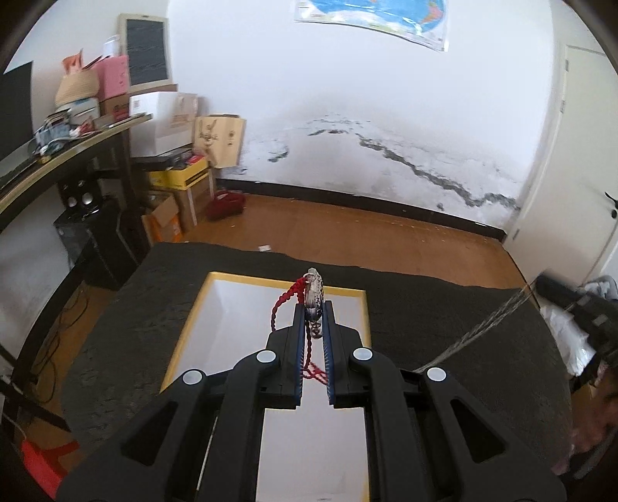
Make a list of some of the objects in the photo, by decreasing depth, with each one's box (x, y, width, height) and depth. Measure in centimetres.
1. brown cardboard box: [194, 115, 52, 53], 129.4 cm
2. brown cardboard box: [166, 172, 48, 62], 124.2 cm
3. yellow box: [148, 158, 61, 32], 107.1 cm
4. brown cardboard box: [142, 191, 40, 54], 100.5 cm
5. white cardboard box: [130, 92, 67, 65], 96.2 cm

